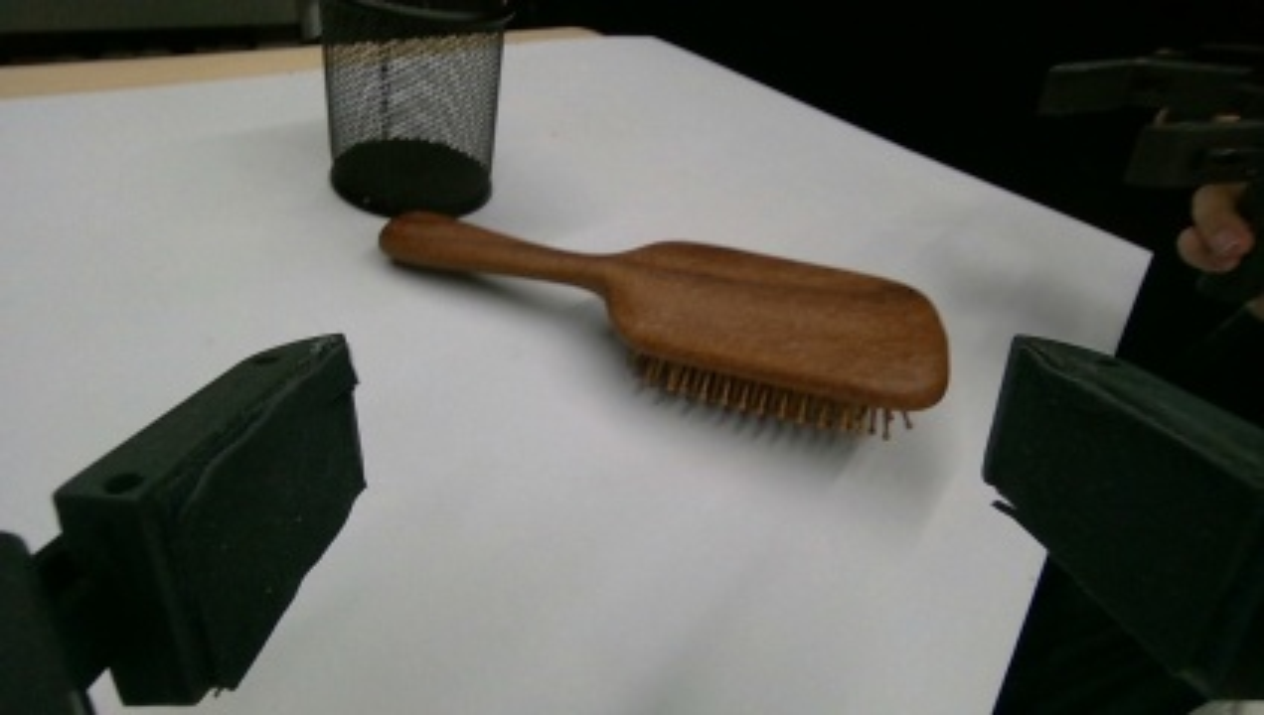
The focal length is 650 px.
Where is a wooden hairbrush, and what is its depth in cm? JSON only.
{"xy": [806, 344], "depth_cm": 24.0}
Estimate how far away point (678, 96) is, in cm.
55.3
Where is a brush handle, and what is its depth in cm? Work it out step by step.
Position in the image: (427, 239)
Opposite edges: (383, 233), (607, 267)
Size in the image = √((607 - 383)² + (267 - 233)²) = 227 px
True size ≈ 10.0 cm
Depth = focal length × true size / size in the image = 650 × 10.0 / 227 = 28.6 cm
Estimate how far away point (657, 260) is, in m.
0.269
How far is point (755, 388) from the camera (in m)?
0.258
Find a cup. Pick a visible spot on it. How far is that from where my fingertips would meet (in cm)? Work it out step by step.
Where the fingertips would meet: at (689, 368), depth ≈ 11.2 cm
Cup: at (415, 52), depth ≈ 27.2 cm
Forward = object depth - fingertip depth = 27.2 - 11.2 = 16.0 cm
Right of the fingertips ≈ -10.1 cm
Down from the fingertips ≈ -13.1 cm
Distance = √(forward² + right² + down²) = √(16.0² + (-10.1)² + (-13.1)²) = 23.0 cm
